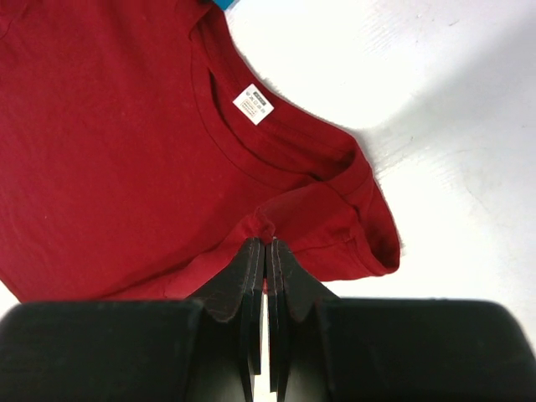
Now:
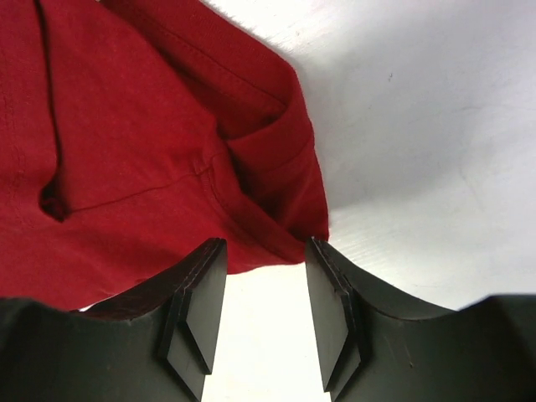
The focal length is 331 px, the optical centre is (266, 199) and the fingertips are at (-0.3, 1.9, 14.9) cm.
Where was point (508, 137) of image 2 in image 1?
[492, 166]
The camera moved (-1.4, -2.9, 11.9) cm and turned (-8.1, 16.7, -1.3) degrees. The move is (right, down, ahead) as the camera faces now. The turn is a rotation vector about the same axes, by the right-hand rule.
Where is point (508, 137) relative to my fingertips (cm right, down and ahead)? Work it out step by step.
Same point in image 1: (492, 166)
Lens distortion: small
Corrected for the turn = (492, 166) rotated by (8.1, -16.7, 1.3) degrees = (375, 129)
Shift in x = 375 - 508 = -133 px
Pixels from centre = 375 - 266 = 109 px
Depth = (focal length * move right - pixels from centre * move ahead) / shift = (331 * (-1.4) - 109 * 11.9) / (-133) = (-463.4 - 1297.1) / (-133) = -1760.5 / (-133) = 13.2 cm
Right of the camera ~ 9.8 cm
Down from the camera ~ -2.5 cm
Offset = (right, down, depth) - fingertips = (9.8, -2.5, 13.2) - (-0.3, 1.9, 14.9) = (10.1, -4.4, -1.7) cm
Between the fingers? no
